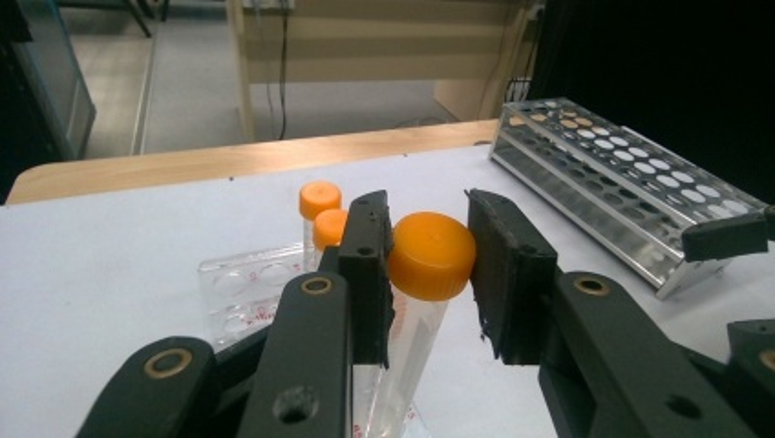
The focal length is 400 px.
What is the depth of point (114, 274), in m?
0.291
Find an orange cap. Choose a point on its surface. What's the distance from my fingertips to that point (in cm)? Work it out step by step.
Where the fingertips would meet: at (422, 226), depth ≈ 11.2 cm
Orange cap: at (318, 196), depth ≈ 19.5 cm
Ahead = object depth − fingertip depth = 19.5 − 11.2 = 8.3 cm
Right of the fingertips ≈ -4.3 cm
Down from the fingertips ≈ -1.3 cm
Distance = √(ahead² + right² + down²) = √(8.3² + (-4.3)² + (-1.3)²) = 9.4 cm
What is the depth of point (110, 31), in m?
2.820
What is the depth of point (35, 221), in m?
0.324
